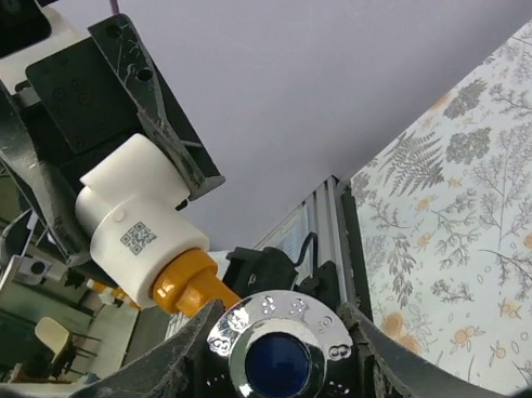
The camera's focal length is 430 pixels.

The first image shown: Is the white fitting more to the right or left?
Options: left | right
left
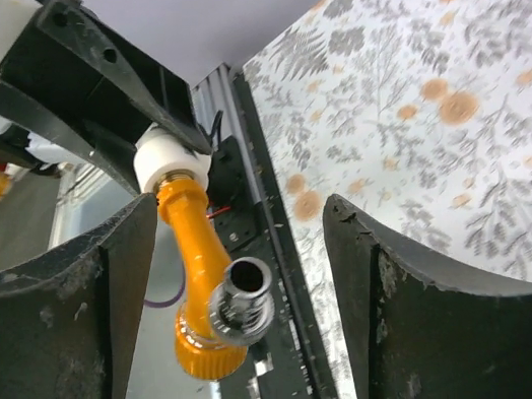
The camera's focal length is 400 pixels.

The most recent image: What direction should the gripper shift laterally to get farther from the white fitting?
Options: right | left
right
